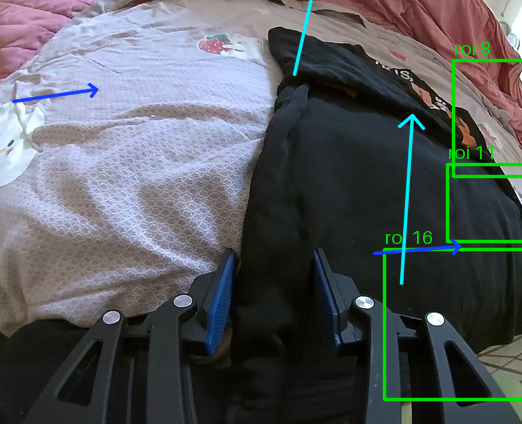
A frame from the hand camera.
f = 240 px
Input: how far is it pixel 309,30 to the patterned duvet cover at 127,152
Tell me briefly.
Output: 16.0 inches or so.
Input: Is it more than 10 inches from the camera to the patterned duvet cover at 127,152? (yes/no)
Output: no
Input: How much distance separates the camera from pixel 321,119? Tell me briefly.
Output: That's 7.0 inches.
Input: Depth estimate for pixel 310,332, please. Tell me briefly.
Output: 4.0 inches or so.
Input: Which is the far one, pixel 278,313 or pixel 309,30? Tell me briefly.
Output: That's pixel 309,30.
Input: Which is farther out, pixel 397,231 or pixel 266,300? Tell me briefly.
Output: Pixel 397,231 is the farther one.
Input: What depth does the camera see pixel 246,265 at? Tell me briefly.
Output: Roughly 4.3 inches from the viewpoint.
